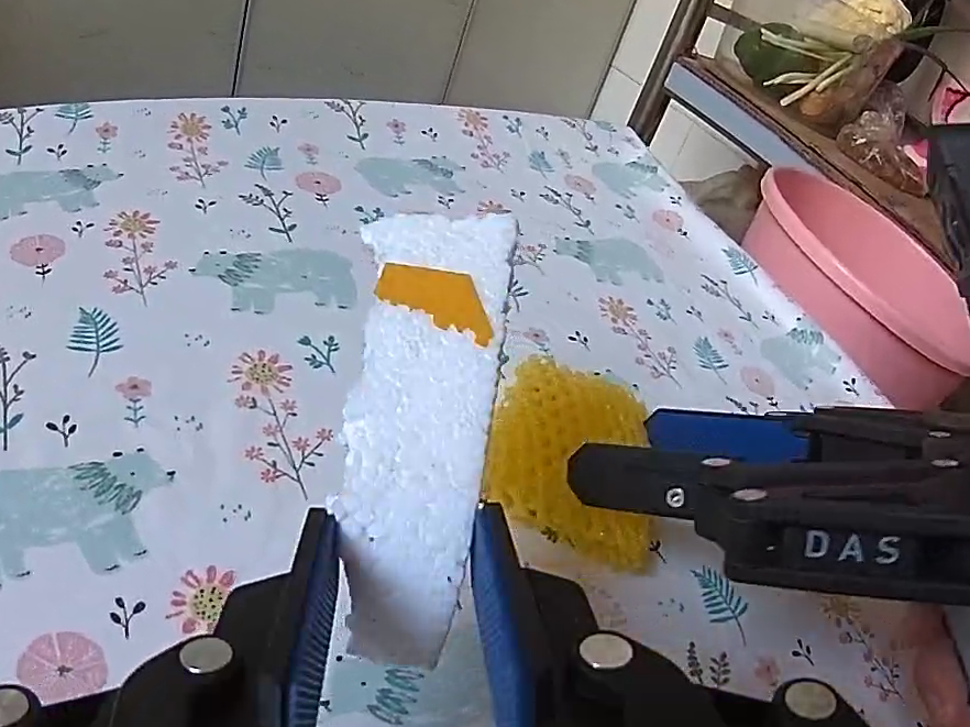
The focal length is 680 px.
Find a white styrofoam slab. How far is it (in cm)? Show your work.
Position in the image: (425, 426)
Edges: (384, 666), (442, 215)
Size in pixels = √((442 - 384)² + (666 - 215)²) = 455 px
True size ≈ 9.4 cm
Distance = focal length · true size / size in pixels = 680 · 9.4 / 455 = 14.0 cm
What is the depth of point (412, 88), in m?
1.132
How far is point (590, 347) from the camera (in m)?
0.283
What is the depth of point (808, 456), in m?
0.194
